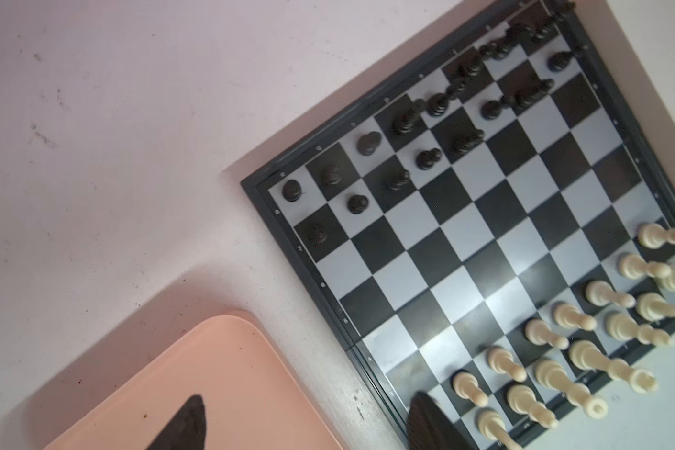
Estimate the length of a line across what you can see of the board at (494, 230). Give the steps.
Real size ~ 24.8 cm
Endpoints: (388, 78), (602, 385)
Apparent size = sqrt((602 - 388)**2 + (385 - 78)**2) = 374 px
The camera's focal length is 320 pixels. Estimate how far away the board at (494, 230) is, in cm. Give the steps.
Depth = focal length * real size / apparent size = 320 * 24.8 / 374 = 21.2 cm
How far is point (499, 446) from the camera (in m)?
0.223
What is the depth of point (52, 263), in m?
0.224
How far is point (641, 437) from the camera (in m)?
0.251
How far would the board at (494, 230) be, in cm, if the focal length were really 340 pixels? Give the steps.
Depth = focal length * real size / apparent size = 340 * 24.8 / 374 = 22.5 cm
